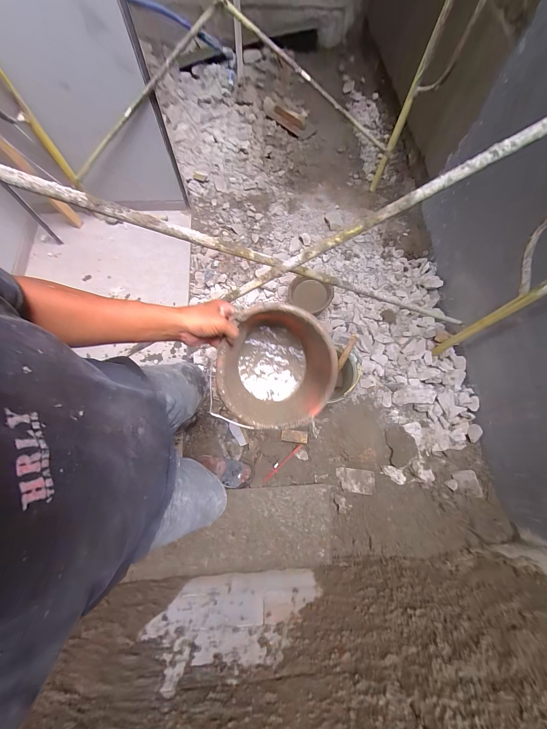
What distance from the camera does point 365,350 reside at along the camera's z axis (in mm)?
1507

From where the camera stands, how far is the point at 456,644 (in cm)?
65.4

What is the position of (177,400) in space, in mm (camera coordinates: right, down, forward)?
(-237, 90, 661)

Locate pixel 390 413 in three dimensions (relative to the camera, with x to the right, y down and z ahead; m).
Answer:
(0.616, 0.257, 1.408)

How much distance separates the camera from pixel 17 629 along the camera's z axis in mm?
171

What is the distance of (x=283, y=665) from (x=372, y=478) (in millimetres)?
796

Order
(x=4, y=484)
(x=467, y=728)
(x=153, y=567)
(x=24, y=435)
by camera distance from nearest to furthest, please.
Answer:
(x=4, y=484), (x=24, y=435), (x=467, y=728), (x=153, y=567)

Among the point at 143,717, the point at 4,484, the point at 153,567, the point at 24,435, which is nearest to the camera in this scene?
the point at 4,484

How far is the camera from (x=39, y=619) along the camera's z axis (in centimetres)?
18.5

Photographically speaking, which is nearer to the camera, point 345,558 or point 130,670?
point 130,670

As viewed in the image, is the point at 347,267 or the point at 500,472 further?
the point at 347,267

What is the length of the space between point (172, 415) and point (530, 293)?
4.112 ft

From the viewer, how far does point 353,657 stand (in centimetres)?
63.6

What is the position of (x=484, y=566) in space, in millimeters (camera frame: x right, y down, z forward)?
(826, 791, 1044)

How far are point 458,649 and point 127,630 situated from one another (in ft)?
2.958

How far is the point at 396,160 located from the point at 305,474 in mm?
2194

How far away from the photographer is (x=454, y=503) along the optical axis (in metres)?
1.287

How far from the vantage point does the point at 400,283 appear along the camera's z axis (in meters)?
1.657

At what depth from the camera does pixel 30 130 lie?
130.2 cm

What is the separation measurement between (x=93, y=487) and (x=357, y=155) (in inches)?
104.60

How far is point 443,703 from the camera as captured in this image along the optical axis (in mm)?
515

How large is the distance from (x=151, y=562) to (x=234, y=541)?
35.0 cm

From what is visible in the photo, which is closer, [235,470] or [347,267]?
[235,470]
